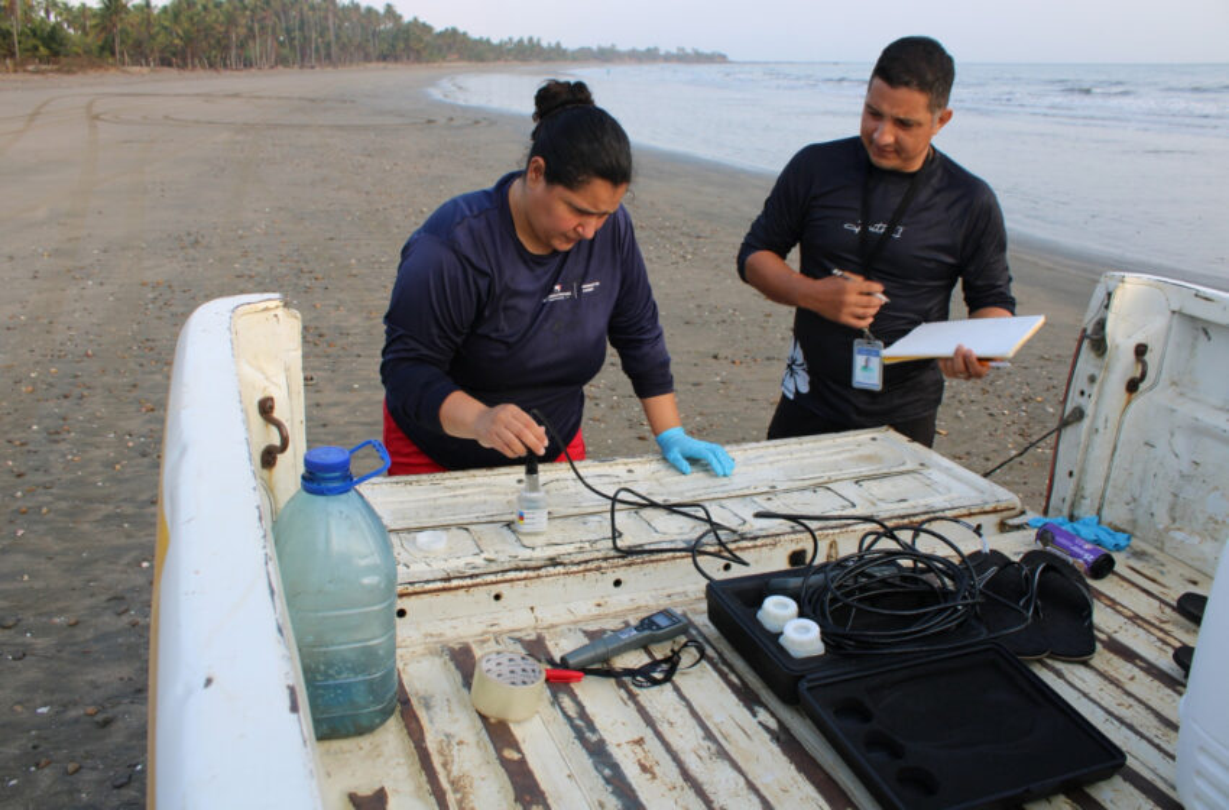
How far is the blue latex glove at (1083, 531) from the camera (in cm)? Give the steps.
Edges: (1029, 518), (1127, 547)
Real span: about 26.1 cm
Span in pixels = sqrt((1127 - 1029)^2 + (547 - 518)^2) = 102 px
Focal length: about 940 px
Depth = focal length * real span / span in pixels = 940 * 26.1 / 102 = 240.5 cm
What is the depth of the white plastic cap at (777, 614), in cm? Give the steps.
Edges: (764, 628), (793, 599)
Real span: about 7.7 cm
Span in pixels = sqrt((793 - 764)^2 + (628 - 599)^2) = 41 px
Depth = focal length * real span / span in pixels = 940 * 7.7 / 41 = 176.5 cm
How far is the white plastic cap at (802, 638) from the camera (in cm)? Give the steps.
Edges: (779, 641), (823, 641)
Real span: about 7.9 cm
Span in pixels = 823 - 779 = 44 px
Depth = focal length * real span / span in pixels = 940 * 7.9 / 44 = 168.8 cm
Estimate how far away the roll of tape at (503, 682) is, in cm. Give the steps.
Edges: (470, 687), (545, 687)
Real span: about 12.6 cm
Span in pixels = 545 - 470 = 75 px
Depth = focal length * real span / span in pixels = 940 * 12.6 / 75 = 157.9 cm
